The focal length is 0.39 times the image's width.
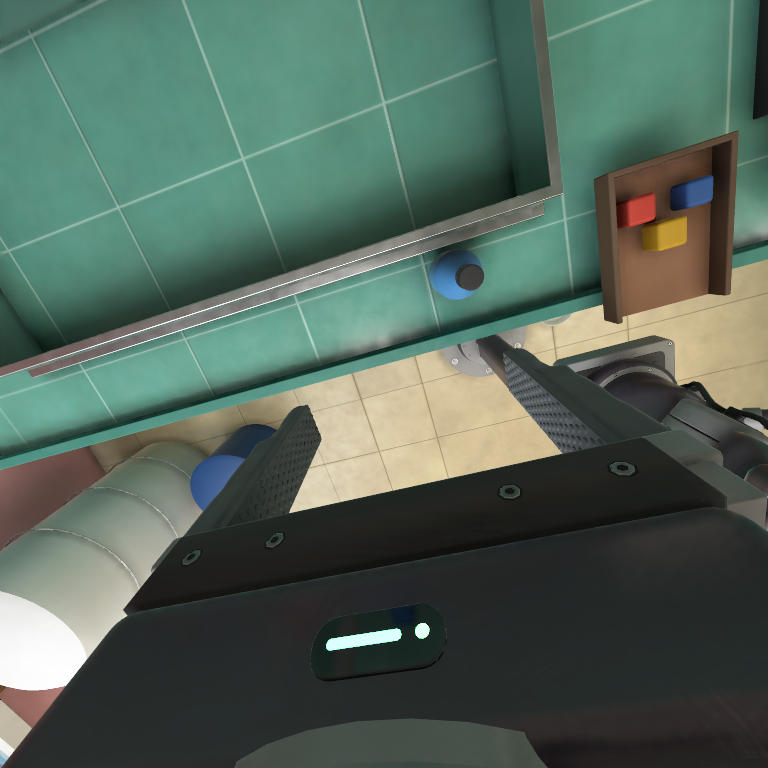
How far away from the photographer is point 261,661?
1.85 inches

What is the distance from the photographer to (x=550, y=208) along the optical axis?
1.616 feet

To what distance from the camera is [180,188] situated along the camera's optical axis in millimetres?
507

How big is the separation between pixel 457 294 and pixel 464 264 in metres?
0.044

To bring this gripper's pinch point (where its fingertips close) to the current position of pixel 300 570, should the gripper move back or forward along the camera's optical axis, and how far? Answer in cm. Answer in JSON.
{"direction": "back", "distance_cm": 12.4}

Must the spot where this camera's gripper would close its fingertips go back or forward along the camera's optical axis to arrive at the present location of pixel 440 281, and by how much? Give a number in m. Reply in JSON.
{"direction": "forward", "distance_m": 0.248}

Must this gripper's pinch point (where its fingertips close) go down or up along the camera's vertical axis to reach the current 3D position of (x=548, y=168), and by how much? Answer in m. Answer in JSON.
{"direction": "up", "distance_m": 0.257}

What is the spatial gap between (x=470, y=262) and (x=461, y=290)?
34mm

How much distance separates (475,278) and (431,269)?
140 mm

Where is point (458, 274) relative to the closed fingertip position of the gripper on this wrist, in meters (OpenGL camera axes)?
(0.070, 0.130, -0.181)

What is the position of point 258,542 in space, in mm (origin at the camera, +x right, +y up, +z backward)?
(-28, -35, -72)

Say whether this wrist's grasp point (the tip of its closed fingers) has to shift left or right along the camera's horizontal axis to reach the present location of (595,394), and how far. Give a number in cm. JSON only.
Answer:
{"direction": "right", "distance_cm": 5.6}

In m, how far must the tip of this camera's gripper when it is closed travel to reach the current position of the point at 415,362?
1.318

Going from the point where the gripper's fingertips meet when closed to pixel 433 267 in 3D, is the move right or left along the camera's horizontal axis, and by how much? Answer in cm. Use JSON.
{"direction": "right", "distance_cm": 5.8}

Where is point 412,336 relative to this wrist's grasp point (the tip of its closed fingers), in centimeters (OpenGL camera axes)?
(3.7, 9.0, -38.4)

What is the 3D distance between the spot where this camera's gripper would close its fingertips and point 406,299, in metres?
0.393

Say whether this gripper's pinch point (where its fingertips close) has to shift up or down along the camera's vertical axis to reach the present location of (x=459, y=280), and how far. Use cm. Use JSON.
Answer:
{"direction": "up", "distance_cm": 12.3}

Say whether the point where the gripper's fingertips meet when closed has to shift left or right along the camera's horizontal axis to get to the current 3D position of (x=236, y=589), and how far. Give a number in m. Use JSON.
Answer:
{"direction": "left", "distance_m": 0.041}

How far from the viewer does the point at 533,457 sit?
163.3cm

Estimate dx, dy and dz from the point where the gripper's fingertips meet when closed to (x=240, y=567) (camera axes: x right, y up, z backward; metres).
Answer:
(-0.042, -0.029, 0.118)
